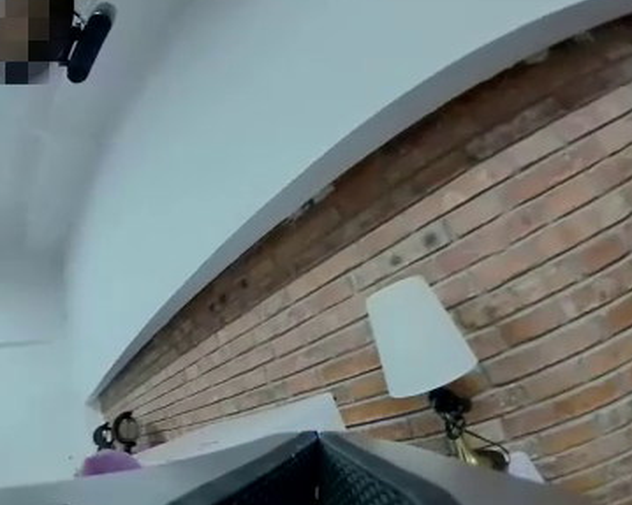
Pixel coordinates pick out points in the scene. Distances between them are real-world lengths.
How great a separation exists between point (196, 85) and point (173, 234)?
569 millimetres

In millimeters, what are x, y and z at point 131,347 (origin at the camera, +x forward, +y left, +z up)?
(1074, 898, -426)

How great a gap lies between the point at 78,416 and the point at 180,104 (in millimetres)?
2718

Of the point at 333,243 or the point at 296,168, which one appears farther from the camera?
the point at 333,243

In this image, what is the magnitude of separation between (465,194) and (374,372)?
428 mm

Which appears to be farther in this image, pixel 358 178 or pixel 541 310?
pixel 358 178

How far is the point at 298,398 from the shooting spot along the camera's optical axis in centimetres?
65.3

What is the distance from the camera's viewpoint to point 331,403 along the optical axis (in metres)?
0.380

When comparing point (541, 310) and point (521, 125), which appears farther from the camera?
point (521, 125)

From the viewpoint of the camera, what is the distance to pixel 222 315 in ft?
2.839

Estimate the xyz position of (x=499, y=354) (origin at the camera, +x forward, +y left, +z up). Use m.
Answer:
(0.419, -0.349, -0.181)

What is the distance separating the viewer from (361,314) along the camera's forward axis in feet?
1.937

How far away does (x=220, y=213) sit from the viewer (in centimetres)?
69.5

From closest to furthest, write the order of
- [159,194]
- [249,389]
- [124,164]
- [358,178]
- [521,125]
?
[521,125] < [358,178] < [249,389] < [159,194] < [124,164]

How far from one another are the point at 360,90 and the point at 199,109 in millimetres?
608

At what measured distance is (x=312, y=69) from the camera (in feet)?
1.925

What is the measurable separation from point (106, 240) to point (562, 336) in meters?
1.903

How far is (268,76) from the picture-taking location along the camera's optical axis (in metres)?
0.670

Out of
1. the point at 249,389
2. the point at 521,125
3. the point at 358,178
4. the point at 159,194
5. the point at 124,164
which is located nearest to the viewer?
the point at 521,125

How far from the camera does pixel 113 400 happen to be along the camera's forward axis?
161.4 centimetres

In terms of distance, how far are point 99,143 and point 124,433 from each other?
2048 millimetres

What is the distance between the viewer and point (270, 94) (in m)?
0.652

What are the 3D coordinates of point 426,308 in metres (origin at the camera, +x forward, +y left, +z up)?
(0.391, -0.174, -0.084)
